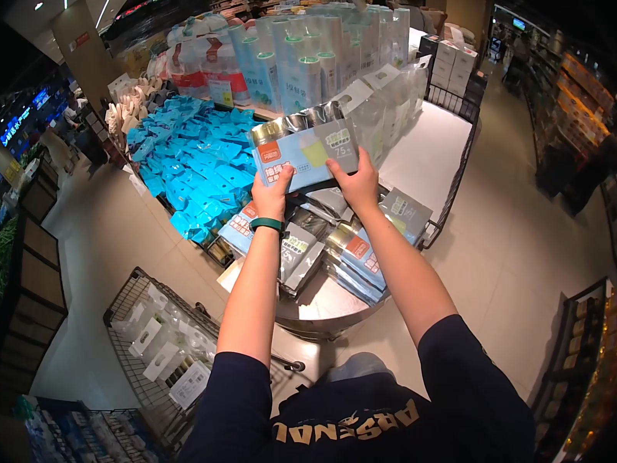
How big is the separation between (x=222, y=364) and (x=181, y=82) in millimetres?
1059

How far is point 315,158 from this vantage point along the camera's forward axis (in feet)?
1.466

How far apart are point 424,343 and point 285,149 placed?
0.421 meters

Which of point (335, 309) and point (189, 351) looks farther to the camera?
point (189, 351)

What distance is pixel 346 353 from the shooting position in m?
1.342

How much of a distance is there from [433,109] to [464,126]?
0.162m

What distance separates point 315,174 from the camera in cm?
45.6

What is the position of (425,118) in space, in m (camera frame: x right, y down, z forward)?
(0.505, -0.481, 0.844)

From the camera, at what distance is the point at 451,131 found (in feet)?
2.610

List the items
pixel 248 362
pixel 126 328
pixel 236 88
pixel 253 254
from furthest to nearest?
pixel 126 328 → pixel 236 88 → pixel 253 254 → pixel 248 362

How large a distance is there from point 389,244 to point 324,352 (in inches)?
44.88

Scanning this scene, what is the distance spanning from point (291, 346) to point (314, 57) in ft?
5.097

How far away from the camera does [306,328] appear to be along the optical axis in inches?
31.52

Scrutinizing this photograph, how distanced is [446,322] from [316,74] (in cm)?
55.3

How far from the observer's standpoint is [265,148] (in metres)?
0.450

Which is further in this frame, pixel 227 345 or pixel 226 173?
pixel 226 173

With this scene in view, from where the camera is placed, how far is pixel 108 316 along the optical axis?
75.7 centimetres

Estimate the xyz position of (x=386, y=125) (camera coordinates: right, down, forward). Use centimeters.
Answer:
(23.9, -31.8, 63.6)

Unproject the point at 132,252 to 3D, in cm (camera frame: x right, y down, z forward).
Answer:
(-174.7, 20.7, 188.0)

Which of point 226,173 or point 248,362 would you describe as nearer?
point 248,362

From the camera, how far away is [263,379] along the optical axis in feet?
0.908

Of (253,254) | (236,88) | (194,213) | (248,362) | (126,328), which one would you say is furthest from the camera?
(126,328)

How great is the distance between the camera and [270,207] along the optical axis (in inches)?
17.68
